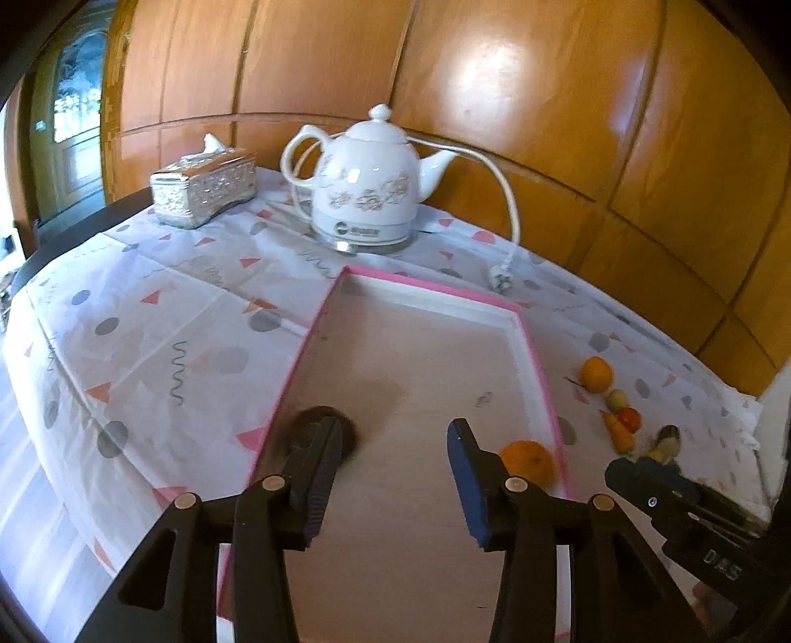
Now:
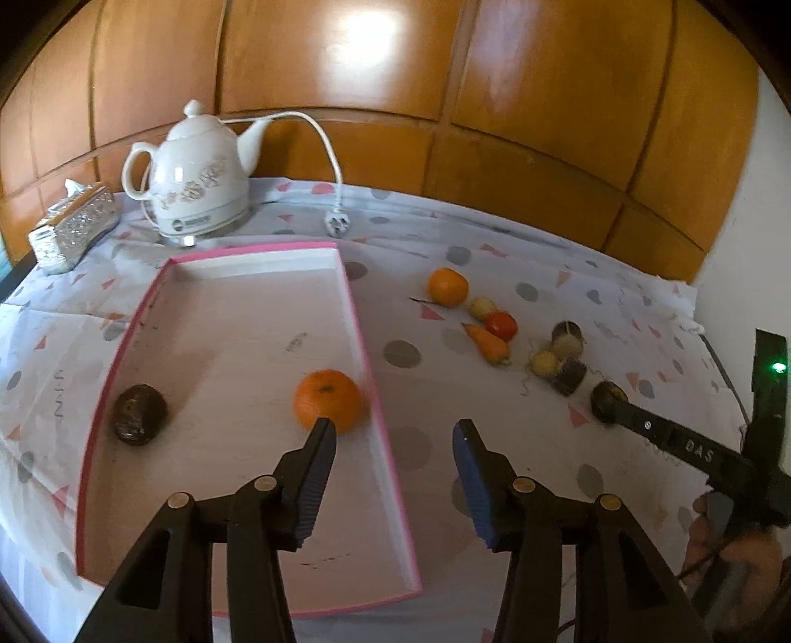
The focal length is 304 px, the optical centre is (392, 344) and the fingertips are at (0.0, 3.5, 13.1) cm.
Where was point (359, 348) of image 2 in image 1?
[552, 425]
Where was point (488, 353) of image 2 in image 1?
[620, 443]
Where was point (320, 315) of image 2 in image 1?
[502, 377]
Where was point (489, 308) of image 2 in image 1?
[623, 401]
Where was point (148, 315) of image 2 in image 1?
[323, 323]
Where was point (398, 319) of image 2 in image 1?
[559, 396]
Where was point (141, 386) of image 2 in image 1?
[332, 410]
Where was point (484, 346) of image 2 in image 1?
[618, 436]
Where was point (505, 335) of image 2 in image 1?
[632, 429]
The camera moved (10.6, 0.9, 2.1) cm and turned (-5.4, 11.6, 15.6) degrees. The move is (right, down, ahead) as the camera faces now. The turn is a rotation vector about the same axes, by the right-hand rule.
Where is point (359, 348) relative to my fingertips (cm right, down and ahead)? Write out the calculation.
Same point in image 1: (552, 425)
Lens distortion: too large to triangulate
Depth ≈ 20.0 cm
Right of the camera = (x - centre x) × depth / focal length = (359 - 392) × 20.0 / 304 = -2.2 cm
Down from the camera = (y - centre y) × depth / focal length = (348 - 344) × 20.0 / 304 = 0.3 cm
From the fingertips = (right, down, depth) - fingertips = (-2.2, 0.3, 20.0) - (0.0, 3.5, 13.1) = (-2.2, -3.2, 6.9) cm
Would closing now pinch that exact spot? no
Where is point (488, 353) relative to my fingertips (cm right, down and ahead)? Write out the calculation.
Same point in image 1: (620, 443)
Lens distortion: too large to triangulate
Depth ≈ 25.0 cm
Right of the camera ≈ 8.2 cm
Down from the camera ≈ 0.8 cm
From the fingertips = (right, down, depth) - fingertips = (8.2, 0.8, 25.0) - (0.0, 3.5, 13.1) = (8.2, -2.7, 11.9) cm
Would closing now pinch that exact spot? no
